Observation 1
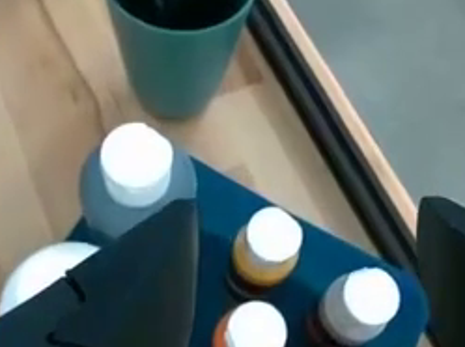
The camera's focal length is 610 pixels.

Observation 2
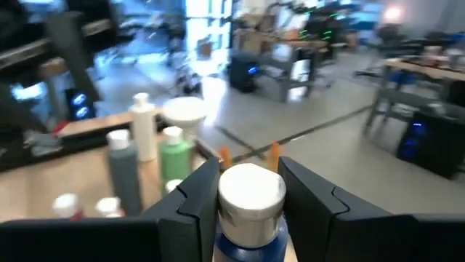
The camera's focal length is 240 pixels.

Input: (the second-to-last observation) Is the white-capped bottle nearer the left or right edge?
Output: right
